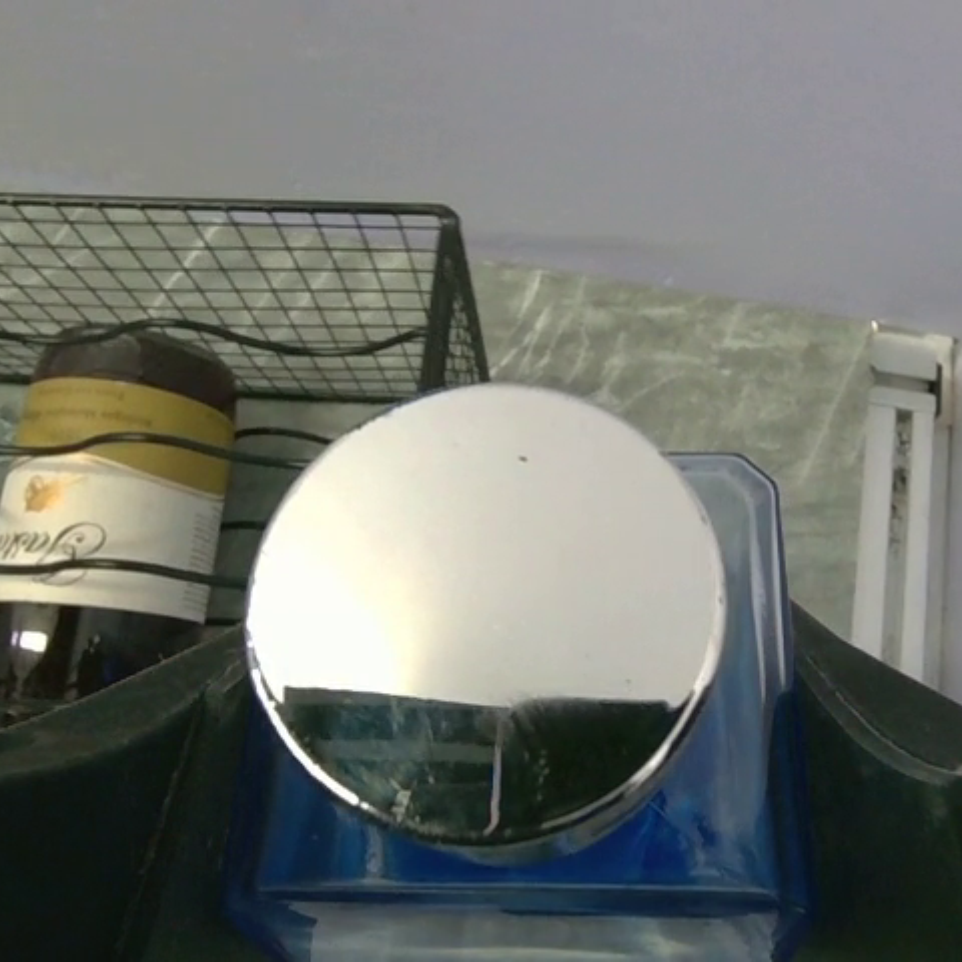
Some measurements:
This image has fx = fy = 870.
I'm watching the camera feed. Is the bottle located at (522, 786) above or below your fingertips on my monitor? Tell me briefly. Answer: The bottle located at (522, 786) appears below the fingertips in the picture.
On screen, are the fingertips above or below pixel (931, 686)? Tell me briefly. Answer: In the picture, the fingertips are above pixel (931, 686).
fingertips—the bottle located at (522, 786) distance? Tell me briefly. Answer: 7.6 centimetres away.
